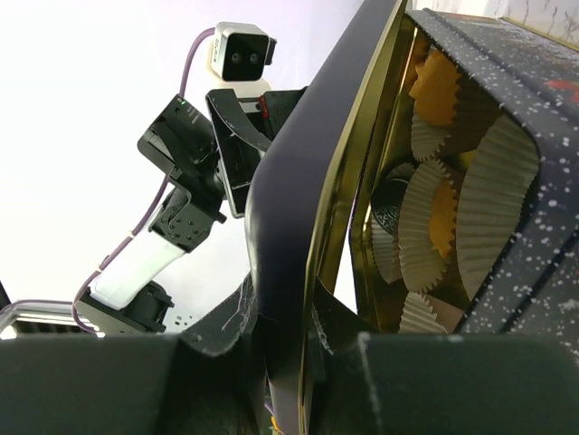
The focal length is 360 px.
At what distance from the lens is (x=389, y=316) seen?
0.239 metres

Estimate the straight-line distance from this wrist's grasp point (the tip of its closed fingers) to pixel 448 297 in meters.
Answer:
0.089

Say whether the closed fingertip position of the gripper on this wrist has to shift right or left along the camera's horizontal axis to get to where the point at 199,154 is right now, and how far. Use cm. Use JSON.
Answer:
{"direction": "left", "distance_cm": 8.7}

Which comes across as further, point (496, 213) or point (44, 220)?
point (44, 220)

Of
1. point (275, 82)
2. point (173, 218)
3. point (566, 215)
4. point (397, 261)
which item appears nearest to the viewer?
point (566, 215)

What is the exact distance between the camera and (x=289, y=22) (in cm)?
62.2

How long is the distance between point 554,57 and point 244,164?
0.204 metres

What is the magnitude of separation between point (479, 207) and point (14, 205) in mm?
1038

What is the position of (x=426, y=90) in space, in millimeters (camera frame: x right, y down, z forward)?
(81, -75, 206)

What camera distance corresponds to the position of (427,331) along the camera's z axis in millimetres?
179

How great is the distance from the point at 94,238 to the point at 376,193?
0.857 meters

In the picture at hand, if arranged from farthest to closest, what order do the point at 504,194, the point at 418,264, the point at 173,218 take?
1. the point at 173,218
2. the point at 418,264
3. the point at 504,194

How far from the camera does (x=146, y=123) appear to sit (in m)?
0.731

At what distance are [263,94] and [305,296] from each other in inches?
10.32

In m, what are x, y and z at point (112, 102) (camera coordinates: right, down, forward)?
(-0.356, -0.234, 0.713)

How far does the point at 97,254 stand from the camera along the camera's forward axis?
0.937m

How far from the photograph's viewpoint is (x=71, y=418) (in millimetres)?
29

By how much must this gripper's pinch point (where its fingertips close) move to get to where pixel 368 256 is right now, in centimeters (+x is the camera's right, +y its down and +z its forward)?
(6.6, 1.0, 13.3)

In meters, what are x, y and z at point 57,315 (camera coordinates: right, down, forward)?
(-0.726, 0.307, 1.102)

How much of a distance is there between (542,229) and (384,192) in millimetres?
187

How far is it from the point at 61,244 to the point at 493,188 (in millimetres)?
1038

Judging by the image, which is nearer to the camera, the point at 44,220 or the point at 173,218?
the point at 173,218

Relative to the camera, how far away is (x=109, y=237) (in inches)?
35.65

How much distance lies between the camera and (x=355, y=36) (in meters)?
0.117

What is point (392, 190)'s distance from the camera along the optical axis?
0.252m

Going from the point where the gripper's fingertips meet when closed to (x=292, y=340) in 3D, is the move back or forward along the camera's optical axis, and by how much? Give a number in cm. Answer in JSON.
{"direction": "back", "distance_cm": 6.0}

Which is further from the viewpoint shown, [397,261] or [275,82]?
[275,82]
